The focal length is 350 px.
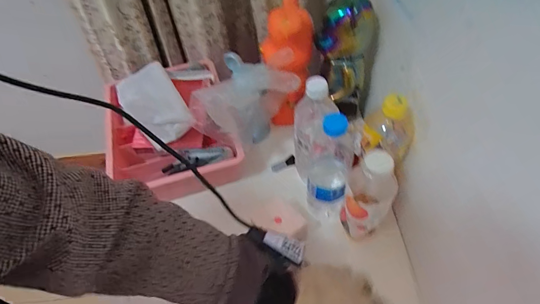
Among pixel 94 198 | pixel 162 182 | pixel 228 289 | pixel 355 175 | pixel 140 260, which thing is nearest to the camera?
pixel 94 198

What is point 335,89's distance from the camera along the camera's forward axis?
65.3cm

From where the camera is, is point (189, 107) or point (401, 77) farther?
point (189, 107)

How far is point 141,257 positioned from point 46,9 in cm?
103.6

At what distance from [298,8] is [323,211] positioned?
0.340 meters

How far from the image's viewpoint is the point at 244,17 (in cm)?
109.7

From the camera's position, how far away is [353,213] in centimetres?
50.9

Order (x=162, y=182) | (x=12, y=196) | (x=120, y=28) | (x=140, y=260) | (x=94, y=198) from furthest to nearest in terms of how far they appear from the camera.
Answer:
(x=120, y=28)
(x=162, y=182)
(x=140, y=260)
(x=94, y=198)
(x=12, y=196)

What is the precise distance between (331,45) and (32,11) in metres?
0.975

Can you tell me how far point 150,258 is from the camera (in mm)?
333

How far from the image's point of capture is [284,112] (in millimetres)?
689

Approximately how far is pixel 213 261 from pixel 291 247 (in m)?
0.098

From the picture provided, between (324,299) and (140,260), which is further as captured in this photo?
(324,299)

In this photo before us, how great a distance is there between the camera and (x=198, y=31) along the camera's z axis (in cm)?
99.1

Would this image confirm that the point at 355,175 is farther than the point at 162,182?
No

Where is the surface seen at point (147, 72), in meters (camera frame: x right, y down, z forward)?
(-0.246, -0.159, 0.695)

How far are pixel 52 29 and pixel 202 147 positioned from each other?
0.813 m

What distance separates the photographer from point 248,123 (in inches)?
24.69

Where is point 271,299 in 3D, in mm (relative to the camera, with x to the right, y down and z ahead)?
(2, 173, 408)

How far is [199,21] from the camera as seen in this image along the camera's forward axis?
0.964m

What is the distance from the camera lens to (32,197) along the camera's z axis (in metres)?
0.252

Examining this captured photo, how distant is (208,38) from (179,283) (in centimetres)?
80.6

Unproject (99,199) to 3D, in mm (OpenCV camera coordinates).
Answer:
(-149, 41, 302)
